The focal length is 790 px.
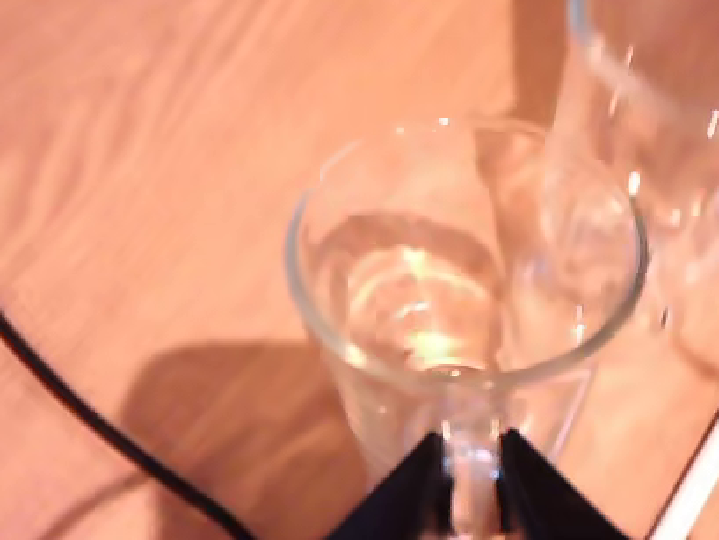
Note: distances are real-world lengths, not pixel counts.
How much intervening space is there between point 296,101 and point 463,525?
0.210 meters

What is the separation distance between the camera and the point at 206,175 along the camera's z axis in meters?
0.286

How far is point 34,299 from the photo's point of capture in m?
0.266

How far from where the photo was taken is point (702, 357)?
0.824 ft

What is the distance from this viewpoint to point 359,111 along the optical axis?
0.975ft

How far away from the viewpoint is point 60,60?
1.015ft

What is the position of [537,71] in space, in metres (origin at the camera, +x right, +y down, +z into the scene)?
(0.069, -0.077, 0.305)

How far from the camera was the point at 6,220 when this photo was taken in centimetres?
27.9

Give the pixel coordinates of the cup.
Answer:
(464,273)

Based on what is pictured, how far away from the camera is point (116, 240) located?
27.5cm

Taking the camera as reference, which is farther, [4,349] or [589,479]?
[4,349]

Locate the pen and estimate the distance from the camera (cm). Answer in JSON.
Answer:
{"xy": [718, 445], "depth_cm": 23.5}

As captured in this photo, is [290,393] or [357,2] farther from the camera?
[357,2]

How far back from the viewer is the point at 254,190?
28.3 centimetres

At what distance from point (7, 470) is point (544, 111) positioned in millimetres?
213

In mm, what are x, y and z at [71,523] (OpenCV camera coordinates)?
(-80, 71, 234)

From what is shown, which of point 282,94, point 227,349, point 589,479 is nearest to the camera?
point 589,479

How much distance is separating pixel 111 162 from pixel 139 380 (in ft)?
0.269

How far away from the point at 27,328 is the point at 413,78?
6.26 inches
